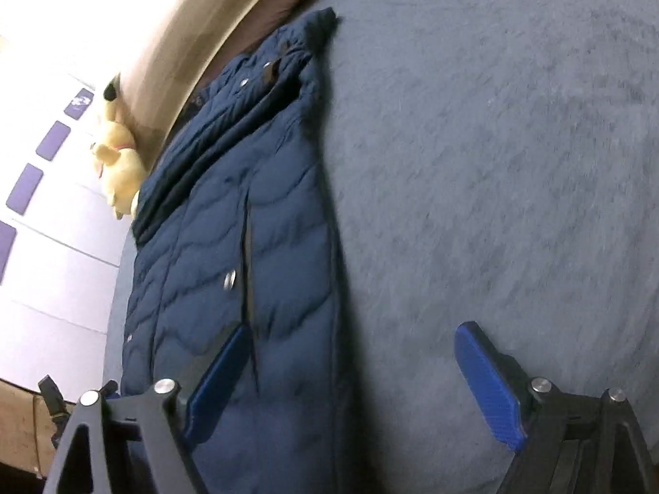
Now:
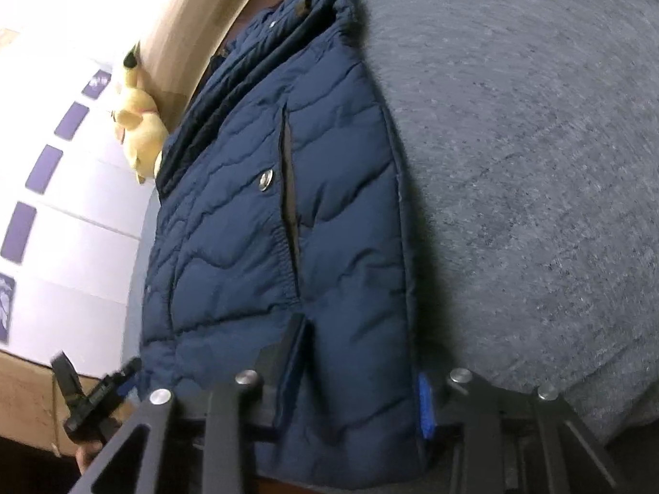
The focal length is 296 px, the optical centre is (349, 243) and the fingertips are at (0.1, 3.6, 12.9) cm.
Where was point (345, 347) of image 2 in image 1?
[289, 454]
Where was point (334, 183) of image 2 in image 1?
[284, 305]
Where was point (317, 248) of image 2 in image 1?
[270, 365]
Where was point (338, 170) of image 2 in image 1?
[288, 293]
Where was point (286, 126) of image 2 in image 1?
[248, 223]
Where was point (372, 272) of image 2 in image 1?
[310, 401]
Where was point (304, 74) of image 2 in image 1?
[266, 159]
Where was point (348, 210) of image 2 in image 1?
[294, 337]
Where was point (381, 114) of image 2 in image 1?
[328, 235]
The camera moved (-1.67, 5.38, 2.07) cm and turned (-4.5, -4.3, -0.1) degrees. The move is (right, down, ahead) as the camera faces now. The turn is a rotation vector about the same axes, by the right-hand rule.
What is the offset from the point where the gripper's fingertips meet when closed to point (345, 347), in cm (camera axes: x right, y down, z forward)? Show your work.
In image 1: (289, 454)
Lens distortion: too large to triangulate
Estimated depth: about 11.4 cm
Right of the camera: about -0.1 cm
Down from the camera: about 4.2 cm
From the fingertips = (right, down, depth) - fingertips = (-0.1, 4.2, 11.4) - (0.1, 3.6, 12.9) = (-0.2, 0.6, -1.5) cm
Between the fingers? yes
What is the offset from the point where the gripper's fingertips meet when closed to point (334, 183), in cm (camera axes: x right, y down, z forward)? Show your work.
In image 1: (284, 305)
Lens distortion: small
Corrected for the turn = (284, 305) rotated by (4.5, 4.3, 0.1) degrees = (308, 280)
Parallax in y = 280 - 183 = 97 px
Pixels from centre = 280 - 243 = 37 px
Depth = (focal length * move down - pixels from centre * move ahead) / parallax = (296 * 5.38 - 37 * 2.07) / 97 = (1592.48 - 76.59) / 97 = 1515.89 / 97 = 15.6 cm
Right of the camera = (x - centre x) * depth / focal length = (334 - 349) * 15.6 / 296 = -0.8 cm
Down from the camera = (y - centre y) * depth / focal length = (183 - 243) * 15.6 / 296 = -3.2 cm
From the fingertips = (right, down, depth) - fingertips = (-0.8, -3.2, 15.6) - (0.1, 3.6, 12.9) = (-0.9, -6.8, 2.7) cm
Between the fingers? no
